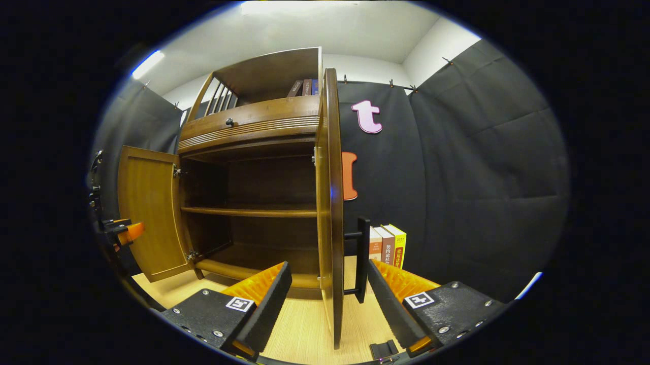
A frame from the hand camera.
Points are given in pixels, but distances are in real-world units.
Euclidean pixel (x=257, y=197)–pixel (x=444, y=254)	119.8 cm.
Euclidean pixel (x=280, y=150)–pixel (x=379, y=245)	51.8 cm.
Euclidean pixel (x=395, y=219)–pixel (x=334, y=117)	98.3 cm.
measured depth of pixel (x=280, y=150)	58.4 cm.
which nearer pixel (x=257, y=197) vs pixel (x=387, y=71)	Pixel (x=257, y=197).
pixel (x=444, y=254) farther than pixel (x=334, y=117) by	59.2 cm.
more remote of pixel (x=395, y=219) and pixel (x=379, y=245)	Pixel (x=395, y=219).
